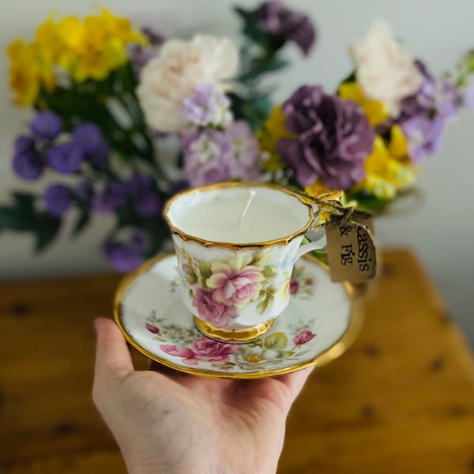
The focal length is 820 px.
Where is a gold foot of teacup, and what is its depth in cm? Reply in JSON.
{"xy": [233, 332], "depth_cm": 50.2}
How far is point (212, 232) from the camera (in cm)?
48.7
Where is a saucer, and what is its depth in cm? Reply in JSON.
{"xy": [258, 358], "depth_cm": 48.4}
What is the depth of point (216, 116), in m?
0.522
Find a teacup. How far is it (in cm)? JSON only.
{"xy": [238, 253], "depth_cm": 45.5}
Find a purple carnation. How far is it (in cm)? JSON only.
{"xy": [325, 138], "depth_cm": 50.7}
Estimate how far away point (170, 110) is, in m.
0.534
